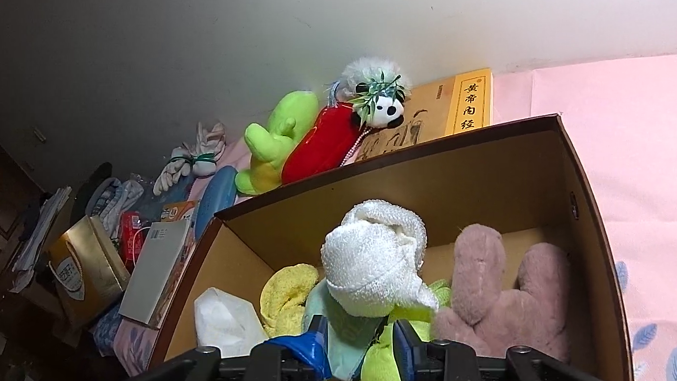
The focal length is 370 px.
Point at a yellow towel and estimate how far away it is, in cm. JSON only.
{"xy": [283, 296], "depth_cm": 32.9}
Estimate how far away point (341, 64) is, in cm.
54.6
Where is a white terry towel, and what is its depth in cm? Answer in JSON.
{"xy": [373, 256], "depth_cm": 25.3}
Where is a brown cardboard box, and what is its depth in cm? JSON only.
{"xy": [517, 178], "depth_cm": 26.1}
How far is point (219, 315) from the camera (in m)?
0.28
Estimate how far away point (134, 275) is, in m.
0.64
